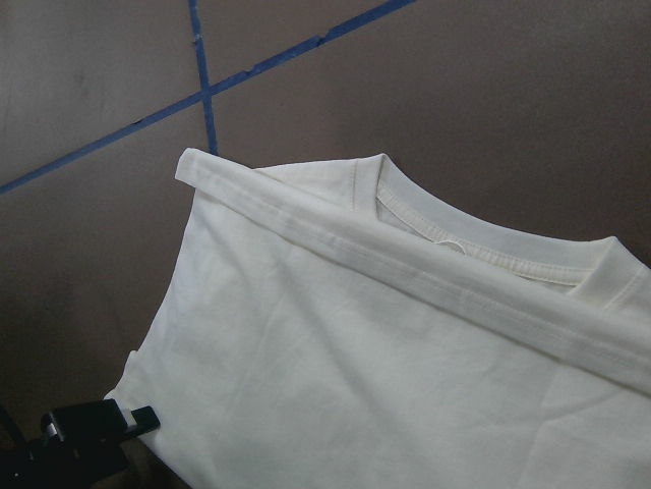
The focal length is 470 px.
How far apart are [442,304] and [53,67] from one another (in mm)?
535

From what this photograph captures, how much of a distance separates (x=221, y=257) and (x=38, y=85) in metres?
0.364

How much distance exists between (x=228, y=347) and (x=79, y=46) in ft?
1.310

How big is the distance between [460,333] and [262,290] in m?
0.166

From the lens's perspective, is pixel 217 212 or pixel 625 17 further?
pixel 217 212

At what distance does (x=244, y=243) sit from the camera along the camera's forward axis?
0.414 meters

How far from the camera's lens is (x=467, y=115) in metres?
0.336

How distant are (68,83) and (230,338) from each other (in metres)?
0.373

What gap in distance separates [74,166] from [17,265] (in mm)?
148

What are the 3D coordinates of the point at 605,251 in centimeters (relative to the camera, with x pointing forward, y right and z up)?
(29.0, 17.2, -0.5)

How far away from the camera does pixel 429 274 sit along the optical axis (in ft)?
1.110

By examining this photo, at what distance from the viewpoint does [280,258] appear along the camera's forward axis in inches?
15.60

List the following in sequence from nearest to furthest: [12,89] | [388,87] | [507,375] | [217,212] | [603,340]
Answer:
[603,340], [507,375], [388,87], [217,212], [12,89]

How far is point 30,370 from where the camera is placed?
0.540 m

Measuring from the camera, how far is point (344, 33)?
0.385m

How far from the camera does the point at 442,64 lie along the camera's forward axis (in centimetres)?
34.7

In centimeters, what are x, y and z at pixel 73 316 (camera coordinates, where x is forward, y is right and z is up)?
(51.2, -27.6, -8.0)

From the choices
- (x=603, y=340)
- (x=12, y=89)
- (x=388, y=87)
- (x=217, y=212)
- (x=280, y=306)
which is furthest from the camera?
(x=12, y=89)

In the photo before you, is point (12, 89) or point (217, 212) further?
point (12, 89)

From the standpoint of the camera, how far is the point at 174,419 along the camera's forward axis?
1.400 feet

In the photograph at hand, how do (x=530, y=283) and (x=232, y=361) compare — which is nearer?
(x=530, y=283)

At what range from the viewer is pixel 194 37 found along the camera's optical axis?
0.460 m

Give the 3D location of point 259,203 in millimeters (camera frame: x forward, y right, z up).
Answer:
(409, -58, 35)
